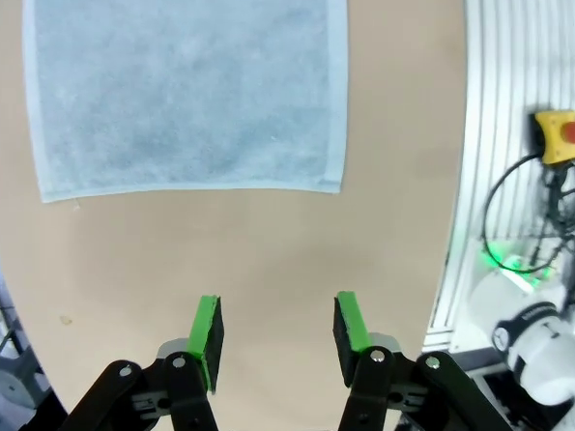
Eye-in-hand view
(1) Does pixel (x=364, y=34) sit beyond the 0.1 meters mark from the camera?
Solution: yes
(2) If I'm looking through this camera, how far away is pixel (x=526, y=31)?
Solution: Pixel (x=526, y=31) sits about 0.412 meters away.
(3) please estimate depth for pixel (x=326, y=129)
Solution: 0.333 meters or so.
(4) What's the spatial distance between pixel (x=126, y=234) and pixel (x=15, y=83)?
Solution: It's about 0.230 meters.
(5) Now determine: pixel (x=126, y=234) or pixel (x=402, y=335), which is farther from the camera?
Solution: Pixel (x=402, y=335), I'd say.
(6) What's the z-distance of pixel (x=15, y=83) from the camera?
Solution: The depth is 0.297 meters.
